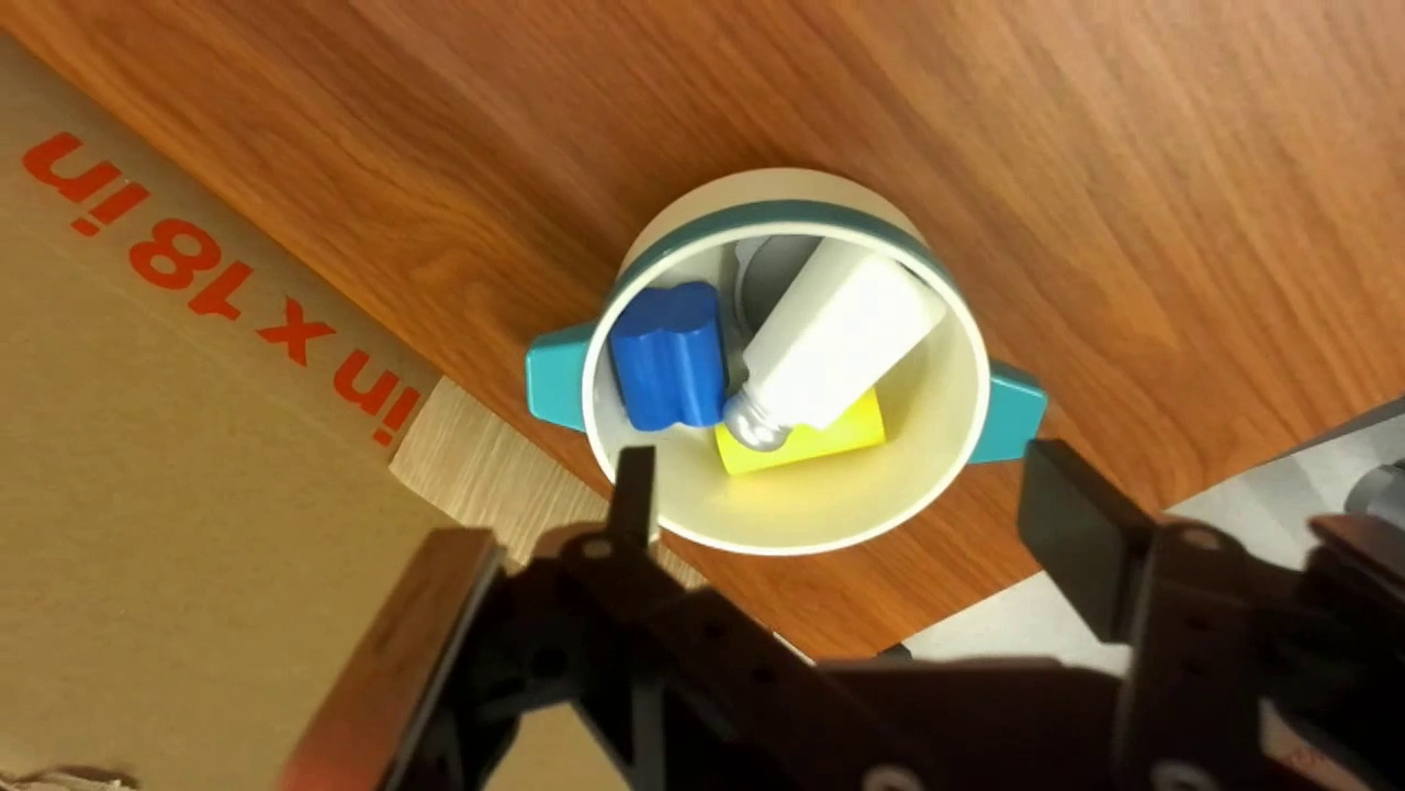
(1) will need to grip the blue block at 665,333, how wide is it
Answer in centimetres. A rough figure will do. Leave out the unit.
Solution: 4
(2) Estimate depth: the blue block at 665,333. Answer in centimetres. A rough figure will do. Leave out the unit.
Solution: 27
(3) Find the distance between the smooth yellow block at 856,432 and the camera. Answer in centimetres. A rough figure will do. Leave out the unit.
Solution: 29
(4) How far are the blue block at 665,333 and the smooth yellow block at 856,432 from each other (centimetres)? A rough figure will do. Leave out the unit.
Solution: 8
